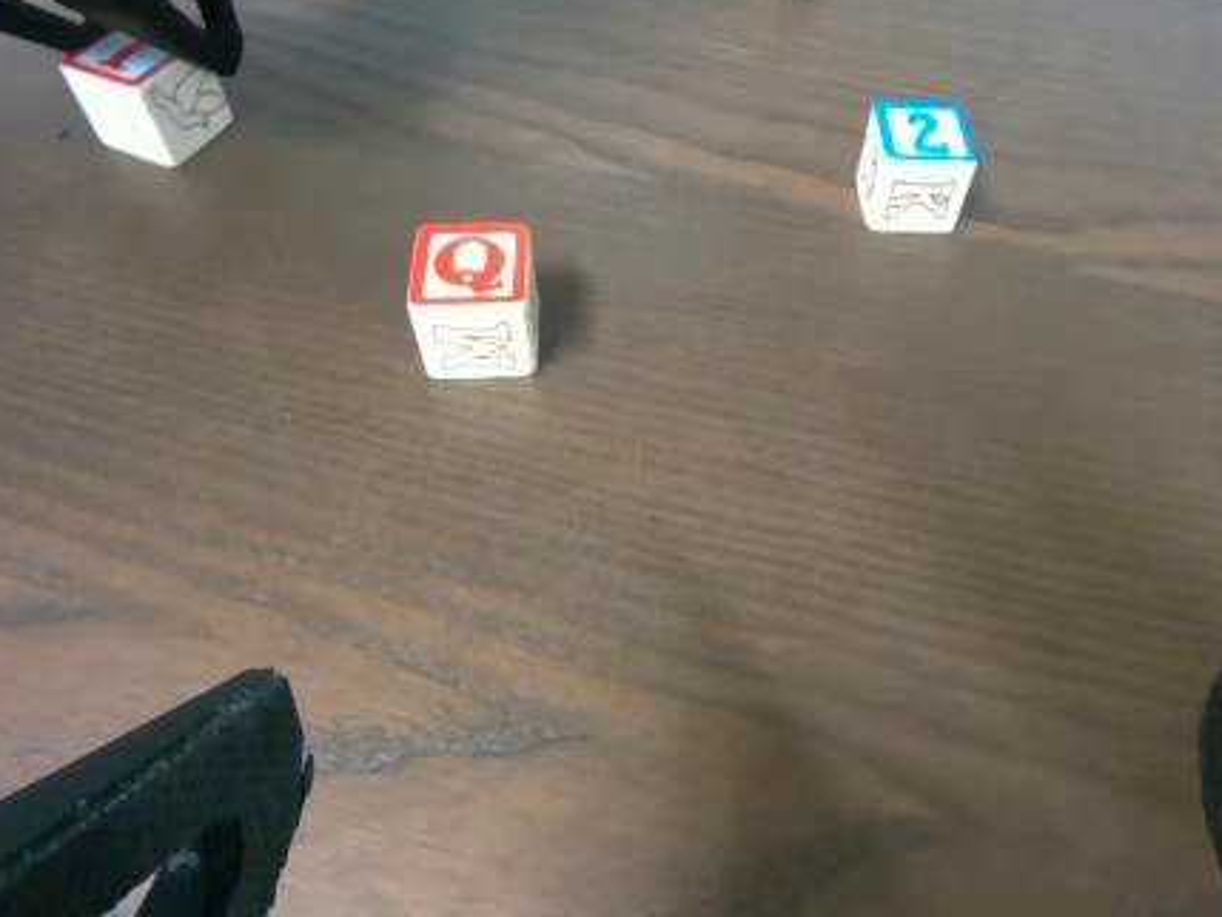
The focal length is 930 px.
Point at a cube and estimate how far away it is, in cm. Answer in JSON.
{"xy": [155, 101], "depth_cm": 28.2}
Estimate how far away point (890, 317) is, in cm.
28.3
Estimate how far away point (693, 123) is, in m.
0.33
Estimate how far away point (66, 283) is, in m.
0.27
